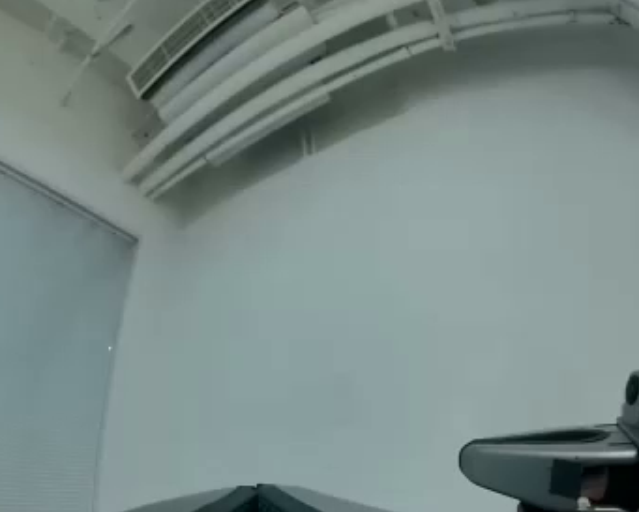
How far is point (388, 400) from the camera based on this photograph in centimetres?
83.8

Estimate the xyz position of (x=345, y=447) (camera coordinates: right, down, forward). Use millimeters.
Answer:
(112, 615, 798)

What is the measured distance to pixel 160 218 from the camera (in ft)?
6.224

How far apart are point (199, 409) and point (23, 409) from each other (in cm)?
85.0

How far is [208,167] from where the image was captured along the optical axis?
2304mm

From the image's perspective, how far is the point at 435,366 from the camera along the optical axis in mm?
843

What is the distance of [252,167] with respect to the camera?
1.944 metres

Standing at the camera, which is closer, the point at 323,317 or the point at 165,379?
the point at 323,317

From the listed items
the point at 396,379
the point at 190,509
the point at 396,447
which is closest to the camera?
the point at 190,509

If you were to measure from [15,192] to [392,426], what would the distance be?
6.729 feet

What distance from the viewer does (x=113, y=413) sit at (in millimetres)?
1049

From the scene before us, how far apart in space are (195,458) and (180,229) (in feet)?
5.411

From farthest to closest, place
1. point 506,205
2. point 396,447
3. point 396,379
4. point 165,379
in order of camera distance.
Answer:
point 165,379, point 506,205, point 396,379, point 396,447

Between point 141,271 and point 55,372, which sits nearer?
point 55,372

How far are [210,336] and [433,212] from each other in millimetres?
1160

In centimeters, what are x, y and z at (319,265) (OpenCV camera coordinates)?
(0.1, 3.9, 125.5)

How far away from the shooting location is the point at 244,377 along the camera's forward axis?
1.103 m

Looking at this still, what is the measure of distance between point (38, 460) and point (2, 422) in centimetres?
24.3

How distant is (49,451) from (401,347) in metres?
1.591

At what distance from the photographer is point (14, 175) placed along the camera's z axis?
102.9cm

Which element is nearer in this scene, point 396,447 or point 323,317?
point 396,447

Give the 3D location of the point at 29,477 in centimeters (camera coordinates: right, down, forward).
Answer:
(-123.4, 87.1, 55.2)

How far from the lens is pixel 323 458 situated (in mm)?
798
